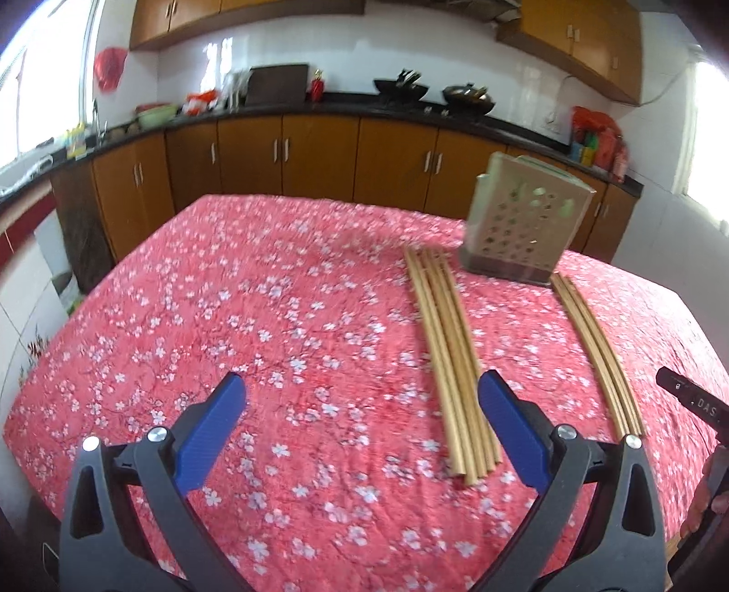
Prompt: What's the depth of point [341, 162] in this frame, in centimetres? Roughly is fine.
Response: 128 cm.

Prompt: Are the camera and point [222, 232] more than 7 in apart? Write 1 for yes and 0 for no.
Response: 1

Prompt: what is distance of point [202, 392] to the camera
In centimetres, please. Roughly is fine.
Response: 16 cm.

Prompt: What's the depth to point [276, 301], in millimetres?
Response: 245 mm.

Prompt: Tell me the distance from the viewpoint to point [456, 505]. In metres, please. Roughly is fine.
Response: 0.12 m.

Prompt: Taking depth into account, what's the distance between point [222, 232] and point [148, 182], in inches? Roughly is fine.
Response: 55 in.

